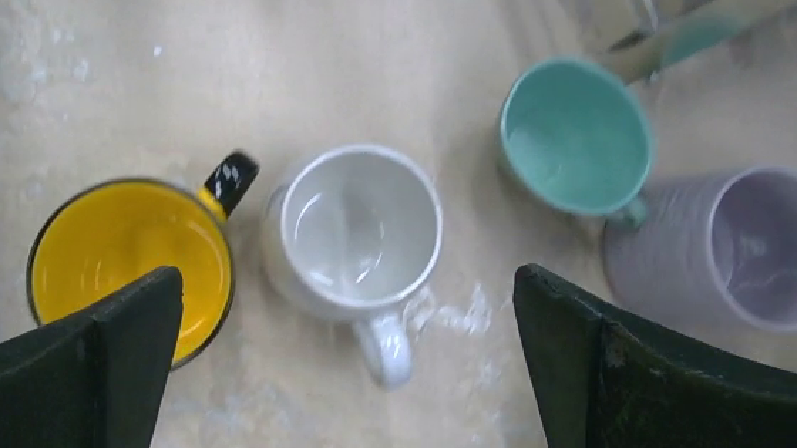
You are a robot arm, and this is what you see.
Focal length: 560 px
Query: In Hebrew reading order, which of the yellow cup at (123,262) or the white cup at (356,232) would be read first?
Result: the white cup
Query: Supposing the image were spun a quarter turn four times, would the teal cup at (574,137) lie to the left or right of the yellow cup at (123,262)?
Result: right
Query: In a swap of the teal cup at (574,137) and the white cup at (356,232), is the white cup at (356,232)'s trip across the image toward the left or right?
Result: right
